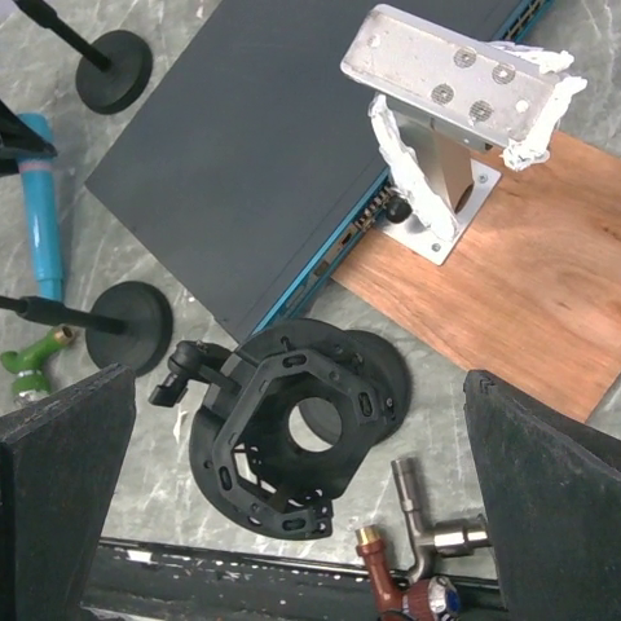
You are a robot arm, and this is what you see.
sideways offset the wood board located at x=546, y=298 vs gripper
Round it. Use a full sentence.

Centering the tool tip on the wood board located at x=546, y=298 calls for a sideways translation of 20 cm to the right.

Forward distance along the tool axis, fingertips to the wood board located at x=546, y=298? Round it. Use a full sentence.

For the fingertips to be even with the wood board located at x=546, y=298, the arm must advance 23 cm.

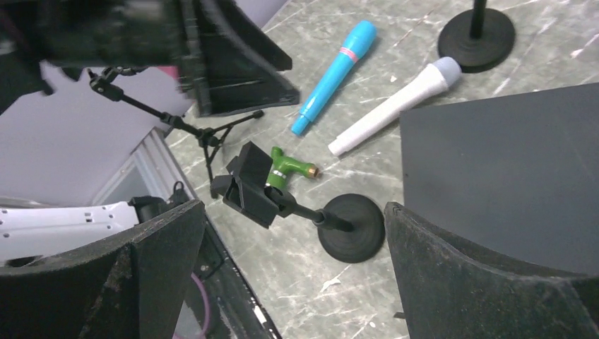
sideways offset the microphone located at x=435, y=79 vs gripper
Round it. Use a full sentence.

Centering the tool tip on the microphone located at x=435, y=79 calls for a sideways translation of 20 cm to the right.

Forward distance along the tool axis, fingertips to the microphone located at x=435, y=79? Round it. Use a full sentence.

For the fingertips to be even with the microphone located at x=435, y=79, the arm must advance 31 cm.

